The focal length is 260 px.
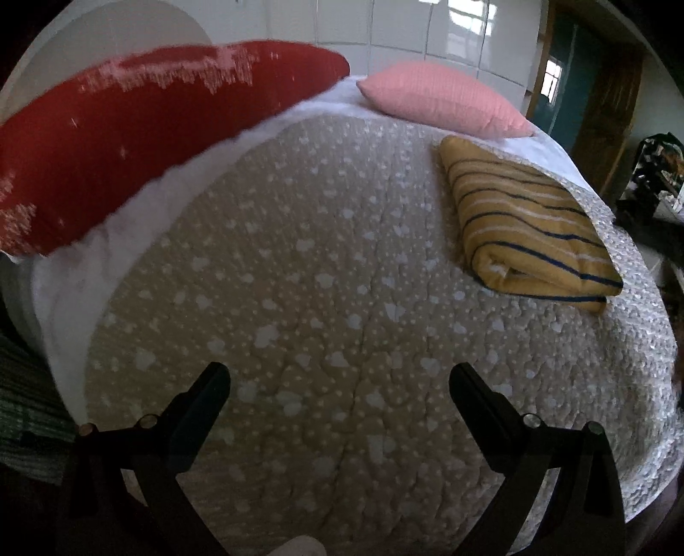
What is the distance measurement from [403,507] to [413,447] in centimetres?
3.9

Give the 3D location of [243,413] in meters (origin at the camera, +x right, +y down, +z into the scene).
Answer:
(-0.056, 0.074, 0.134)

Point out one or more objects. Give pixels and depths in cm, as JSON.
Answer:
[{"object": "beige quilt", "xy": [324, 299], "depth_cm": 19.3}, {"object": "pink pillow", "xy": [445, 102], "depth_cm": 43.2}]

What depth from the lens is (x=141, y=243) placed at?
227 mm

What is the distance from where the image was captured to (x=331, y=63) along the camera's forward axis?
672mm

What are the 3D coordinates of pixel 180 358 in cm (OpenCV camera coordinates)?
(-10.8, 4.8, 15.1)

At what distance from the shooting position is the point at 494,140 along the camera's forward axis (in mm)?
512

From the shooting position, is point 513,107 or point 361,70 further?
point 361,70

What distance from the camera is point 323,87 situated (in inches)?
26.43

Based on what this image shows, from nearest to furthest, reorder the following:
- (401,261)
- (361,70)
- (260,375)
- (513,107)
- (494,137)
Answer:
(260,375)
(401,261)
(513,107)
(494,137)
(361,70)

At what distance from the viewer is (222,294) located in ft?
0.614

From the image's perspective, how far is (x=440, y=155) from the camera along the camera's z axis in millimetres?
365

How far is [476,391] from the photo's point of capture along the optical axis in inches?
3.35

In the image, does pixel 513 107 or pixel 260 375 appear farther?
pixel 513 107

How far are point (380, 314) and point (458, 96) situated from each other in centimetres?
53.7

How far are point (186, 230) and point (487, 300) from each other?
11.63 inches

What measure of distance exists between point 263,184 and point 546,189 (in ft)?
1.129

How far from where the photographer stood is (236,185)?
0.294 meters
